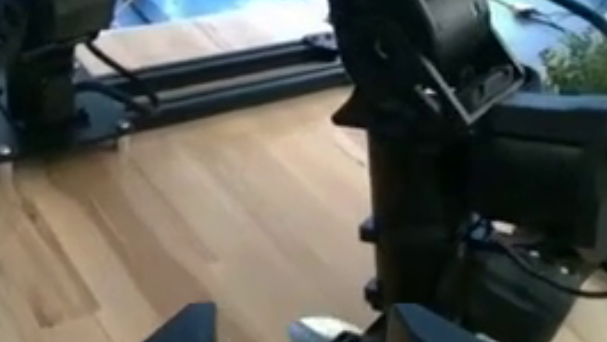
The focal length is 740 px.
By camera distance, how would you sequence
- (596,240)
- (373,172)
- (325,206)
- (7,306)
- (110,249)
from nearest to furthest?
(596,240) → (373,172) → (7,306) → (110,249) → (325,206)

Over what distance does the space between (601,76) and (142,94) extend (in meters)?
0.394

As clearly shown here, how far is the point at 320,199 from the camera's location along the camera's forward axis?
0.652 meters

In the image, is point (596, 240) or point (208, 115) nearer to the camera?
point (596, 240)

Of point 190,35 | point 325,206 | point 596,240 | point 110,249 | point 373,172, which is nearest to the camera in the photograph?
point 596,240

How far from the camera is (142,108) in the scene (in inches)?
26.53

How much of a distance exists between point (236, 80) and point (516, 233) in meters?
0.445

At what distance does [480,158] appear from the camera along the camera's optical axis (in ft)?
1.221

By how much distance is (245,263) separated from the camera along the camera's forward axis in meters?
0.568

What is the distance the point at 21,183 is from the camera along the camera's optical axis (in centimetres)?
58.0

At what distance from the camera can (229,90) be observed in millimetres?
739

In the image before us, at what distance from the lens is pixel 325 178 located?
0.678 m

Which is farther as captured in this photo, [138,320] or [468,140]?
[138,320]

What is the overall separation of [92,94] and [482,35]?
391 mm

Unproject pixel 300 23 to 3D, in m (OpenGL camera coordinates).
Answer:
(-0.006, 0.175, -0.893)

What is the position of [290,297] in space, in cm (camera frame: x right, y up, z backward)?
(-1.1, -9.5, -55.0)

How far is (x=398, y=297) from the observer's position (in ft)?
1.362

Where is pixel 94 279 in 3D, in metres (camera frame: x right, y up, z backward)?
(-0.151, -0.078, -0.519)

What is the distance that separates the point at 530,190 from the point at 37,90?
1.327ft

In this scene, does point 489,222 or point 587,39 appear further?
point 587,39

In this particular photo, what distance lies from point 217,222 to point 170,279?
0.258ft

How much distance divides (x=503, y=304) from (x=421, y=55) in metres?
0.139

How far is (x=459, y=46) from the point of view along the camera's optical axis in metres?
0.372
